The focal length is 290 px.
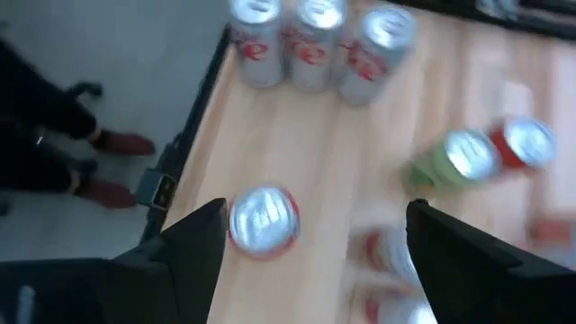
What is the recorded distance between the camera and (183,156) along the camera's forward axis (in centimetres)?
41.0

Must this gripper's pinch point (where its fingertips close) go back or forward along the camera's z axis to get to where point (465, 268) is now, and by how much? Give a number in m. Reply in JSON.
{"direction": "back", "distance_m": 0.035}

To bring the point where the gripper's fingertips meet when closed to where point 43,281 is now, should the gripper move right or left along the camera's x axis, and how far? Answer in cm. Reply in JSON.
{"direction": "left", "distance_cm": 3.9}

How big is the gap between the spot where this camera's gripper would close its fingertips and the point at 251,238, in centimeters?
15.4

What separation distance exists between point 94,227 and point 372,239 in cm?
113.1

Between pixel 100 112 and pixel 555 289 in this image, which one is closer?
pixel 555 289

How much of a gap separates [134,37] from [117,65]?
0.165 meters

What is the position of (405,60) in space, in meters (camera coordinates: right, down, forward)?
(0.188, -0.171, 0.480)

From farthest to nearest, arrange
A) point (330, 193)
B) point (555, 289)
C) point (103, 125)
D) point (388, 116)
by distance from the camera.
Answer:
point (103, 125)
point (388, 116)
point (330, 193)
point (555, 289)

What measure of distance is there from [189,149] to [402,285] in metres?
0.351

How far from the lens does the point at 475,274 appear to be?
0.071 m

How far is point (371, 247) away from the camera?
1.291 ft

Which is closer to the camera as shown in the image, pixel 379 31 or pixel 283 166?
pixel 379 31

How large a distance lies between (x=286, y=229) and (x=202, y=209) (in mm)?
171

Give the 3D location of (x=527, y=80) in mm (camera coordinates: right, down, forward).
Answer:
(390, -137, 474)

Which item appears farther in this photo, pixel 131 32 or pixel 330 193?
pixel 131 32

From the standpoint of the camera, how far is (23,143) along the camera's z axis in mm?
696

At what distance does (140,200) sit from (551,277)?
38.0cm

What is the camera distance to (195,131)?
16.96 inches

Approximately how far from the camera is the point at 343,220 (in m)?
0.362

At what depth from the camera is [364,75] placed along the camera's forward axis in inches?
13.71

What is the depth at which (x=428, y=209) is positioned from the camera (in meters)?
0.098

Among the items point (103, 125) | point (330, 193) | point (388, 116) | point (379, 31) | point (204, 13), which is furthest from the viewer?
point (204, 13)

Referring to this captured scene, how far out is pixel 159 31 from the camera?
139.1cm

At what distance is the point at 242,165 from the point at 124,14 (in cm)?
147.6

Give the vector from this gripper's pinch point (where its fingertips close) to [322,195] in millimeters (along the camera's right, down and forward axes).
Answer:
(28, 23, 261)

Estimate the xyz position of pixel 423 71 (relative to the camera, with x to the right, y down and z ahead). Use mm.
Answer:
(216, -151, 476)
